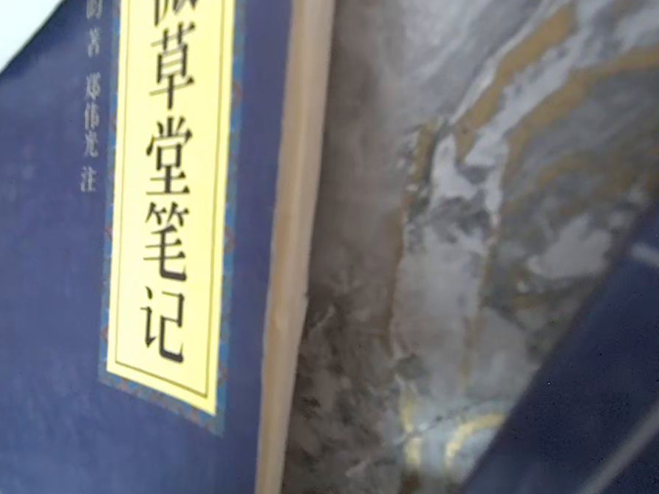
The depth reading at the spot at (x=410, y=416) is 8.4 centimeters.
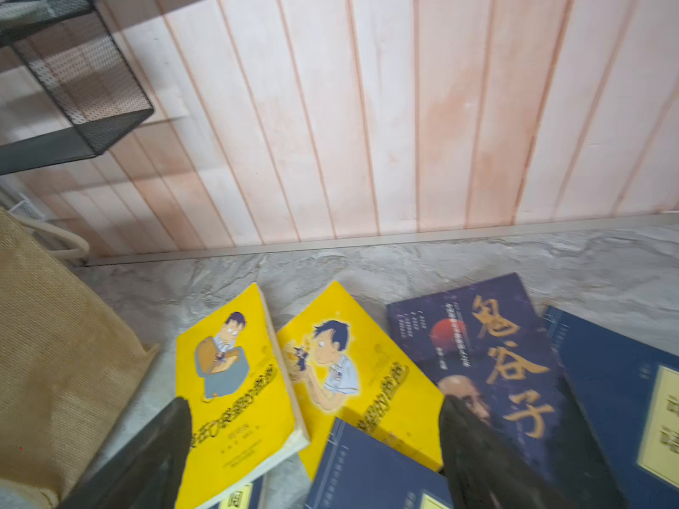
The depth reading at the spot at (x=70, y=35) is 33.4 centimeters.
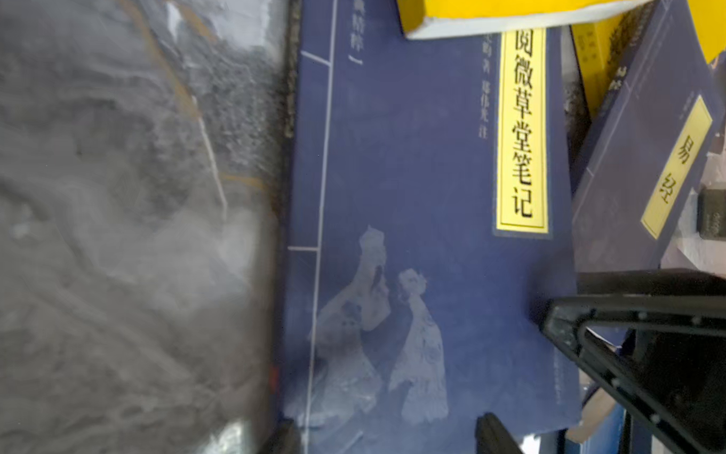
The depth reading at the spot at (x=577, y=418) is 15.9 centimeters.
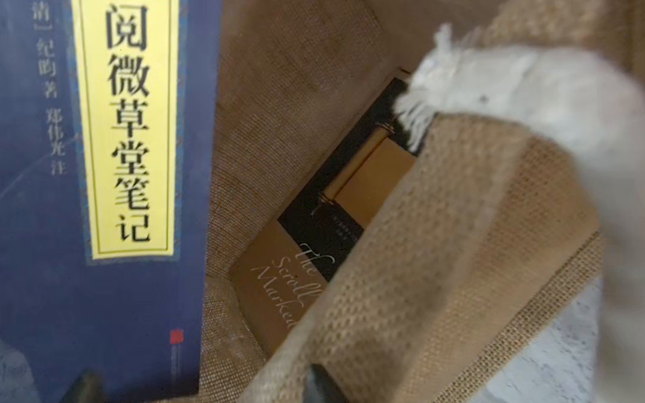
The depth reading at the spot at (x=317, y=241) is 30.2 centimeters.
